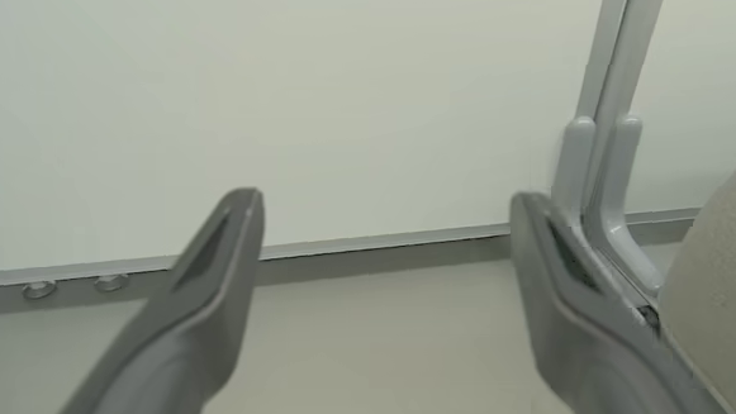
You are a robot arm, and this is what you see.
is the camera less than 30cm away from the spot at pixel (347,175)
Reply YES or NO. NO
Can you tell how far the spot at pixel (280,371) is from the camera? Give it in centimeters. Estimated at 72cm.
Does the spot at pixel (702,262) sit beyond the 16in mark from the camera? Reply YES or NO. YES
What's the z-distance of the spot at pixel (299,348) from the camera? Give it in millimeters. The spot at pixel (299,348) sits about 747mm away.
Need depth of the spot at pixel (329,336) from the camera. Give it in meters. Somewhere near 0.77m.
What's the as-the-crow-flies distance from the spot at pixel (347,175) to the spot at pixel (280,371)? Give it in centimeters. Estimated: 24cm.
